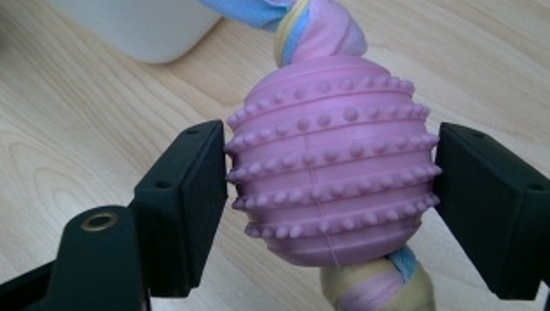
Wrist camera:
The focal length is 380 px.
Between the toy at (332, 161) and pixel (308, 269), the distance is 16.2cm.
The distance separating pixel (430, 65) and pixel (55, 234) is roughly 27.3cm.
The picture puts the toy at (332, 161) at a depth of 7.7cm.
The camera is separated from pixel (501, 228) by 7.1cm.
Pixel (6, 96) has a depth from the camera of 29.0cm.
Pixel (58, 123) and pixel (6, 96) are 5.1cm apart.
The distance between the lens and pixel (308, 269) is 22.5cm.
